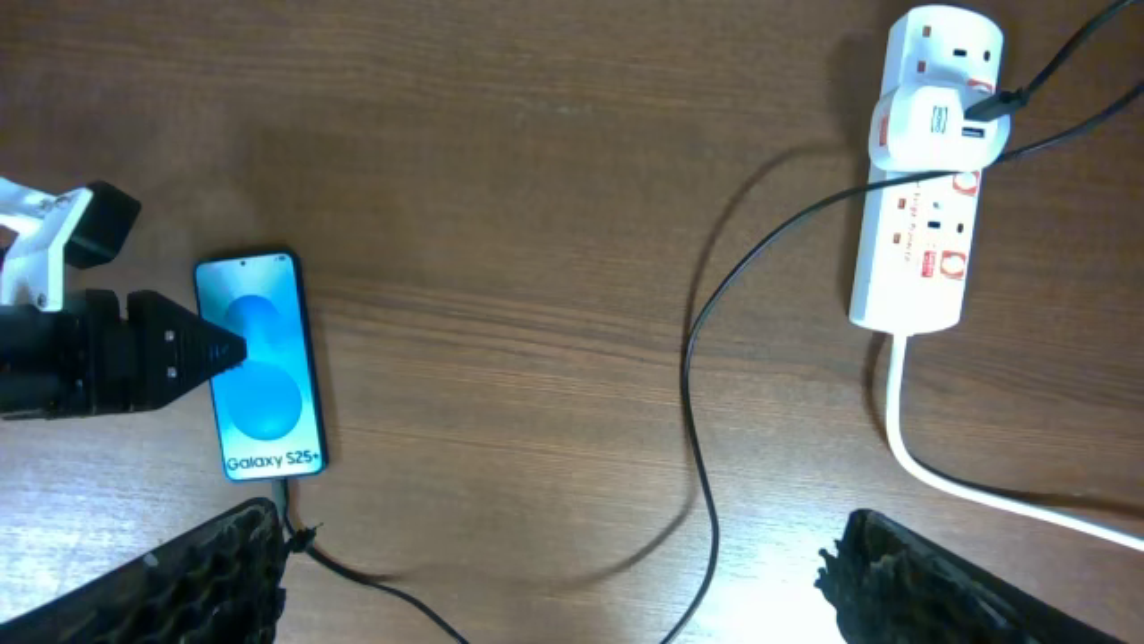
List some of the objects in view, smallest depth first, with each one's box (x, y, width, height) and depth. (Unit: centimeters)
black charging cable: [965, 0, 174, 122]; 31.4 cm
white plug adapter: [849, 5, 161, 330]; 37.2 cm
blue screen smartphone: [195, 250, 132, 231]; 40.7 cm

